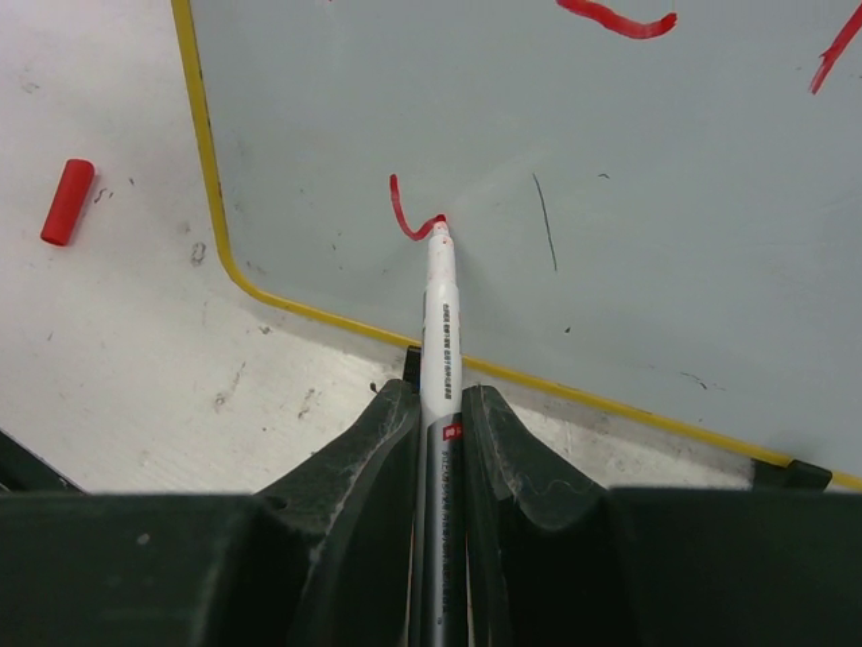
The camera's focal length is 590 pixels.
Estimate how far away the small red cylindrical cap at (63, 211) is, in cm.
29.2
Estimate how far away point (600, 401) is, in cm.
22.4
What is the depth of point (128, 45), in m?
0.315
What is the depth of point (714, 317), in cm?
18.3
